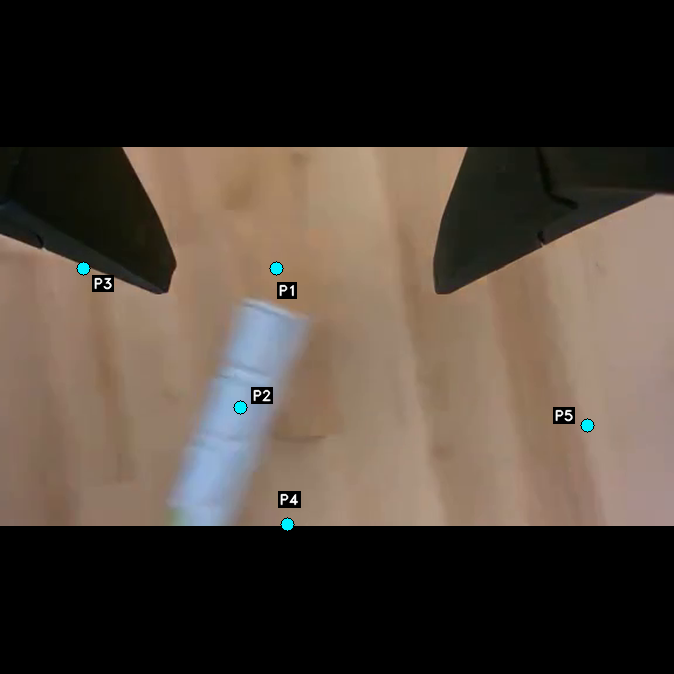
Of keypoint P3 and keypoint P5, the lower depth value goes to keypoint P5.
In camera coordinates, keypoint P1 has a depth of 0.232 m.
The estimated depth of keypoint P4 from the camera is 0.230 m.
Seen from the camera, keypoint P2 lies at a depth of 0.234 m.
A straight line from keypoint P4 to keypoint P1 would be 0.156 m long.
